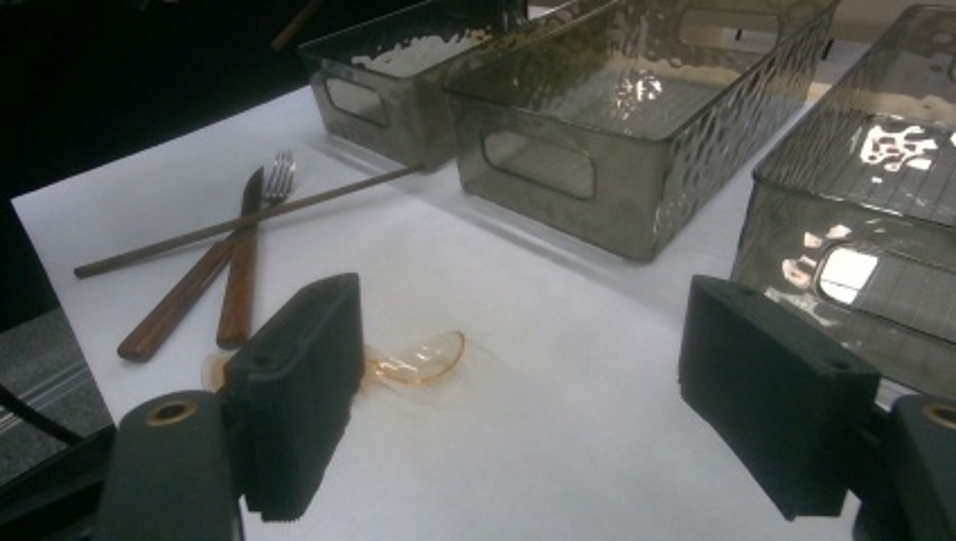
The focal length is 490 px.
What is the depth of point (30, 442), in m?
1.037
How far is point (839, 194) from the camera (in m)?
0.305
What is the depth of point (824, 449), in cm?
6.7
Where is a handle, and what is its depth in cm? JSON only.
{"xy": [145, 341], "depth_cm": 26.8}
